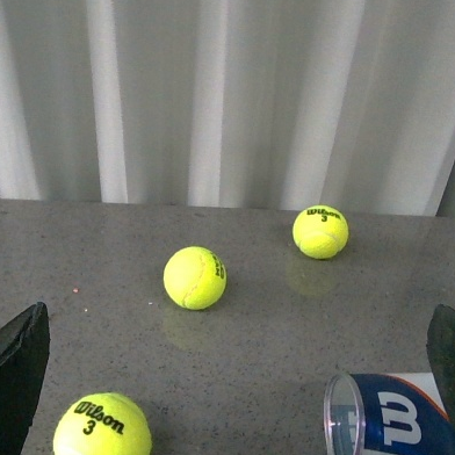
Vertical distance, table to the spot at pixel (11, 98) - 0.157 metres.
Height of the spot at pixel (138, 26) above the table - 0.254 metres.
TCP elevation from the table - 0.271 metres.
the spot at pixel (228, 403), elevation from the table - 0.000 metres.
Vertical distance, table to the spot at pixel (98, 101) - 0.156 metres.
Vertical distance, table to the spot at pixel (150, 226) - 0.000 metres.
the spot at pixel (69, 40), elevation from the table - 0.228 metres.
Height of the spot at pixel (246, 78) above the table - 0.198 metres.
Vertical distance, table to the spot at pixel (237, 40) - 0.246 metres.
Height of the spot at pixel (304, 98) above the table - 0.172 metres.
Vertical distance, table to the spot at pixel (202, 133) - 0.117 metres.
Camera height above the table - 0.342 metres.
